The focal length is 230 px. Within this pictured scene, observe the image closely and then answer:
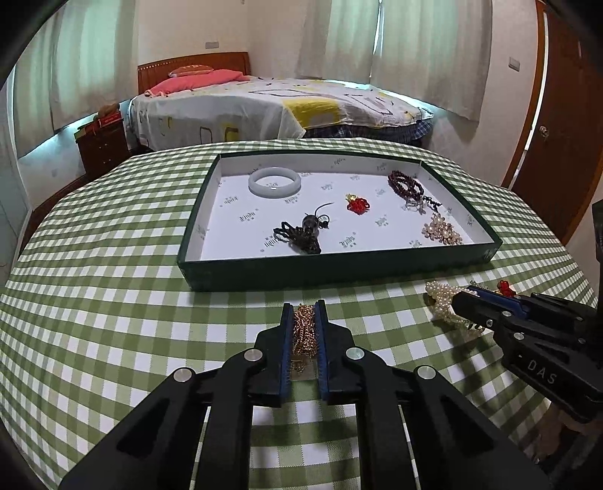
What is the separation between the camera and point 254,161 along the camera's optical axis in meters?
0.308

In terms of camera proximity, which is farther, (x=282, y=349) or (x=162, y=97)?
(x=162, y=97)

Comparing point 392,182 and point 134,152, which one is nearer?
point 392,182

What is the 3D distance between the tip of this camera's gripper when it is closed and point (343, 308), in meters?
0.053

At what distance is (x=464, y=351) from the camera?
144 millimetres

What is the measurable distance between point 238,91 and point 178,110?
375 mm

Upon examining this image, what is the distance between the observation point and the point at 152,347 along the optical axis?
0.132 metres

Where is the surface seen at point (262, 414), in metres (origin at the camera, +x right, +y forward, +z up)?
(-0.025, 0.113, -0.097)

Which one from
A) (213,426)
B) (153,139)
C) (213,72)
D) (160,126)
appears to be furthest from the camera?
(213,72)

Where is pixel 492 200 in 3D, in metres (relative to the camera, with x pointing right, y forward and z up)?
(0.412, 0.371, 0.113)

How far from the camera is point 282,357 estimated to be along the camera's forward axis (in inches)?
3.04

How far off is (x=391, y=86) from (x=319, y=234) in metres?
1.789

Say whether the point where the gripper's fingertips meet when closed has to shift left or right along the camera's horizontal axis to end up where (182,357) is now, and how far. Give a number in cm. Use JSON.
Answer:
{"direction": "left", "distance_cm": 8.4}

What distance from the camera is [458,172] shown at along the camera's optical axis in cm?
43.1

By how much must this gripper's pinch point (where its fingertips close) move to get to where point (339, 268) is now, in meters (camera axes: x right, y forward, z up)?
(0.027, 0.044, 0.022)

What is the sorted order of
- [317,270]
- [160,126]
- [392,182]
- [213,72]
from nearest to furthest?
[317,270], [392,182], [160,126], [213,72]

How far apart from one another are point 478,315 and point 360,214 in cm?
17.4

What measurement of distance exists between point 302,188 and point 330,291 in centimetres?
16.2

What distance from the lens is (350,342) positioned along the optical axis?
8.6 centimetres

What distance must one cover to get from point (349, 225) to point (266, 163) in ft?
0.516

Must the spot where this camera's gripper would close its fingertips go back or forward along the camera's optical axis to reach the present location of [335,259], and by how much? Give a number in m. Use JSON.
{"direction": "forward", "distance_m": 0.035}

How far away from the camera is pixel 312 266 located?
16.8cm

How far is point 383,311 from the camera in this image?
173mm

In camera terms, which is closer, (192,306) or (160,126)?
(192,306)

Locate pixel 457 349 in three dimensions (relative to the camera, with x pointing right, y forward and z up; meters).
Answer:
(0.125, 0.146, -0.080)

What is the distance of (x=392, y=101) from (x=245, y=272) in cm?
151.6

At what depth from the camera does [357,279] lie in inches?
7.49
